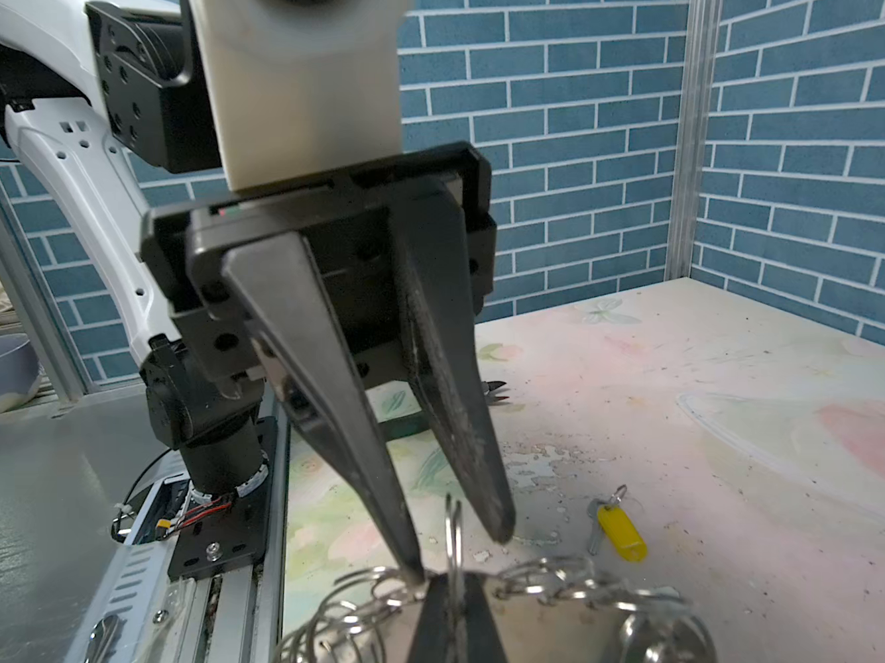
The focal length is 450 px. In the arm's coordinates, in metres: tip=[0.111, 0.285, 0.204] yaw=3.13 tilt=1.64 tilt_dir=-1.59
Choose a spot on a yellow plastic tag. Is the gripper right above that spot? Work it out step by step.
Yellow plastic tag: pixel (631, 547)
Going straight down, the gripper lands: below the picture
Gap right in the picture ≈ 0.120 m
Gap up in the picture ≈ 0.179 m
Picture right, in the arm's axes = (cos(yaw), sin(yaw)) = (cos(3.13), sin(3.13)) = (-1.000, 0.012)
Picture up, in the arm's axes = (-sin(yaw), cos(yaw)) = (-0.012, -1.000)
Move = gap right × picture right + gap up × picture up = 0.120 × (-1.000, 0.012) + 0.179 × (-0.012, -1.000) = (-0.122, -0.178) m
Target = tip + move = (0.111, 0.285) + (-0.122, -0.178) = (-0.011, 0.107) m
Length of the move = √((-0.122)² + (-0.178)²) = 0.216 m
Lined up (within 0.02 m)? 0.216 ≥ 0.02, so no
